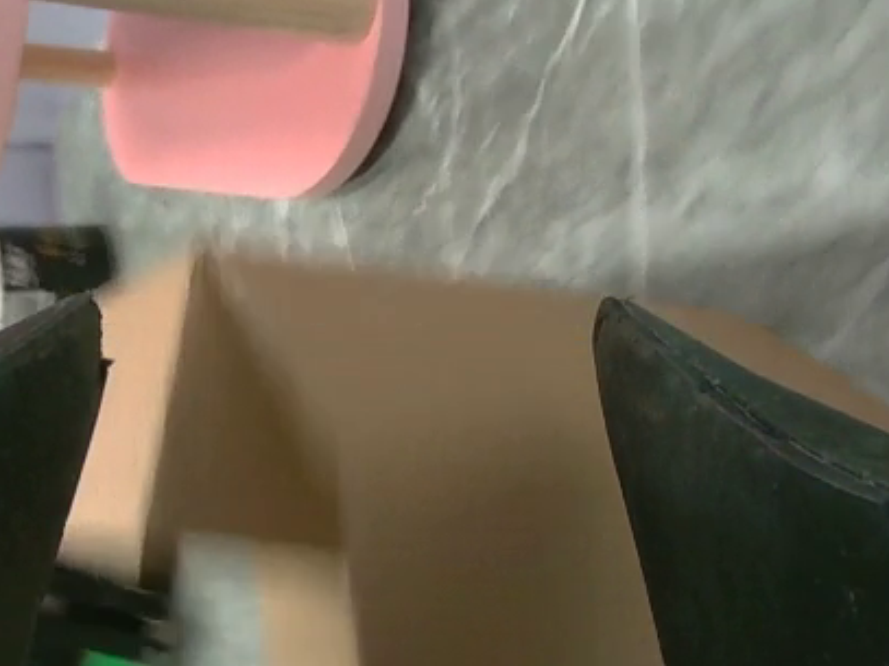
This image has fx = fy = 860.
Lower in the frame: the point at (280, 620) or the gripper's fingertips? The point at (280, 620)
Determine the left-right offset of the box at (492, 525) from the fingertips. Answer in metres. Right 0.026m
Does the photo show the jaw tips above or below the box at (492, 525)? Above
